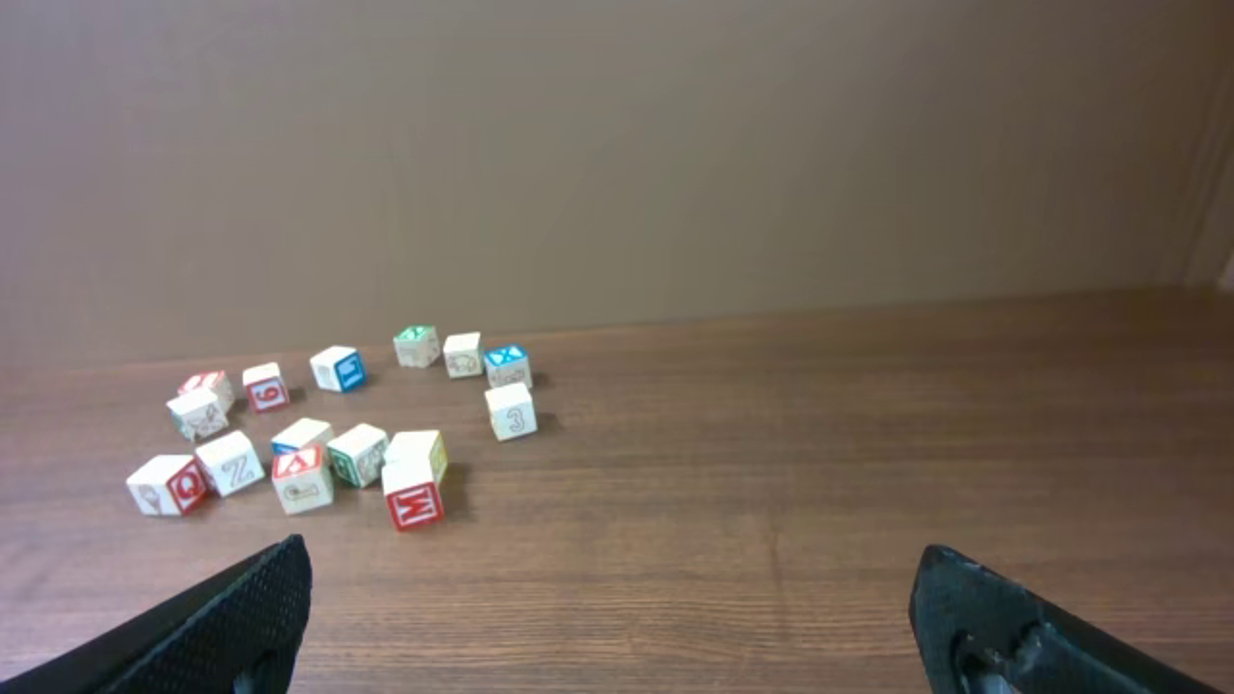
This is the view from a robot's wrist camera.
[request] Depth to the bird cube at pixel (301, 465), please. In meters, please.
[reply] 0.408 m
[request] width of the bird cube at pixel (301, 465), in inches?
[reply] 1.3 in
